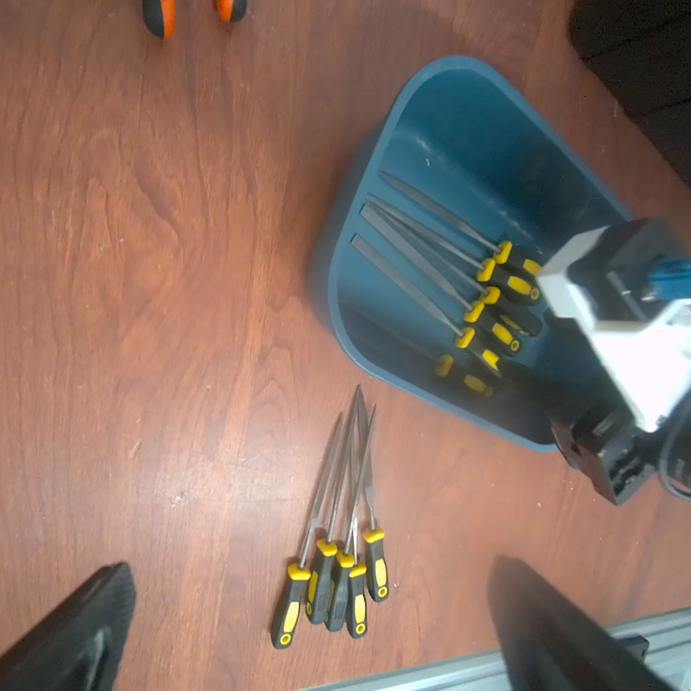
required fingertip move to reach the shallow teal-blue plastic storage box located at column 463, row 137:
Right by 10 centimeters; up by 9 centimeters; forward by 22 centimeters
